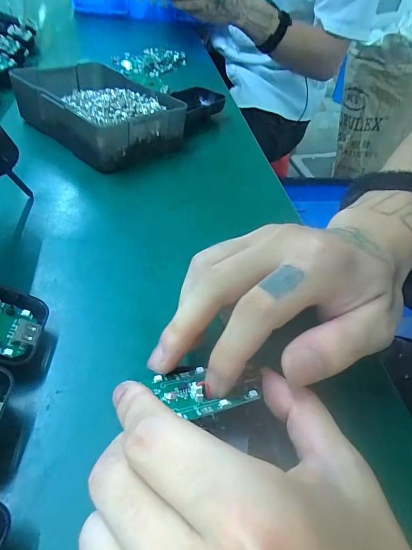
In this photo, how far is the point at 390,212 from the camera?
0.213 meters

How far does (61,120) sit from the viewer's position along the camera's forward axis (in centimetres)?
33.3

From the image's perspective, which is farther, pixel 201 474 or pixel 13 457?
pixel 13 457

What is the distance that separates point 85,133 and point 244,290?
0.239 meters

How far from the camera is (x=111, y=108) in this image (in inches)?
13.61

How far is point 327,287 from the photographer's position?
0.154 meters

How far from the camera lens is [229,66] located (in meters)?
0.905

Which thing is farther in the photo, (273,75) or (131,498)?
(273,75)

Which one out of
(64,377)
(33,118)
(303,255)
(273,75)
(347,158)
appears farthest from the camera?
(347,158)

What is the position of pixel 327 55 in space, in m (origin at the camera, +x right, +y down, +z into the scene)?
(0.268, -0.486, 0.763)

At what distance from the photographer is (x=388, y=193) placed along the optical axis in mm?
226

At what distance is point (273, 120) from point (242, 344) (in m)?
0.862

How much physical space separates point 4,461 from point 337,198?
1.004 meters

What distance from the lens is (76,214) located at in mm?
280

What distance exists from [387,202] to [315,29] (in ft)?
2.297

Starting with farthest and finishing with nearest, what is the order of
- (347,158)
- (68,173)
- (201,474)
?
(347,158) → (68,173) → (201,474)

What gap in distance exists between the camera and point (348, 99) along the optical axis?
1.197 m

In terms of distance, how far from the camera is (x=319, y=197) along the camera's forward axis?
0.990m

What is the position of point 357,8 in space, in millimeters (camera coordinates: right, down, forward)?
(326, -572, 741)

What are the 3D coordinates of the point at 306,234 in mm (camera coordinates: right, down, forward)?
(49, -20, 167)

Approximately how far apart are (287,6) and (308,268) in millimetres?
913

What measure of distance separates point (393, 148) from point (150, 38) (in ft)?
3.189
